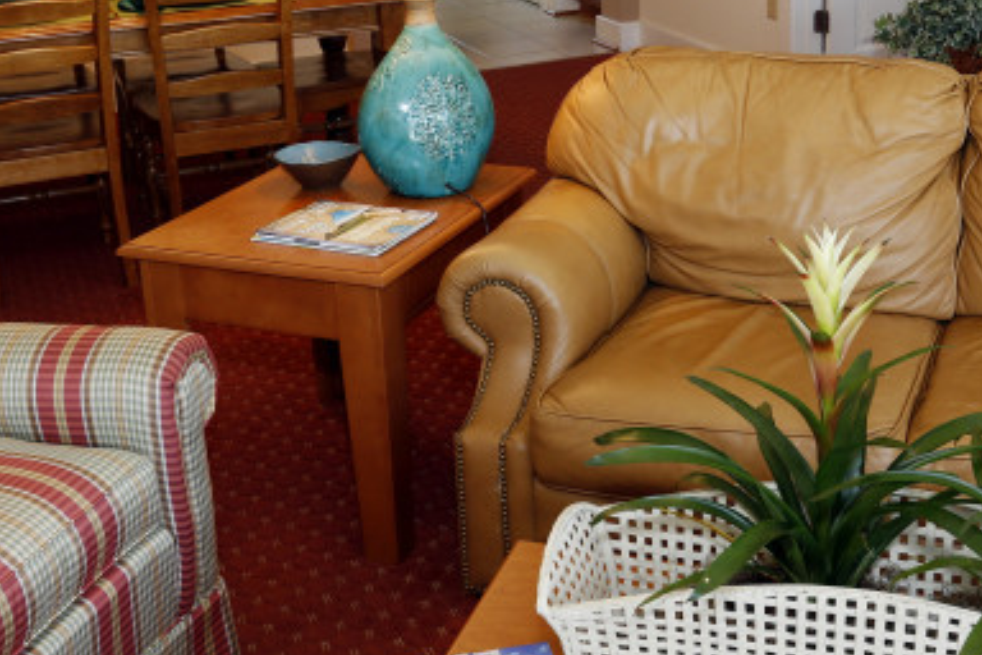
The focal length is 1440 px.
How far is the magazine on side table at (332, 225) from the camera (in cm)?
266.2
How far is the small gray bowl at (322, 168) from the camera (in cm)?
289.8
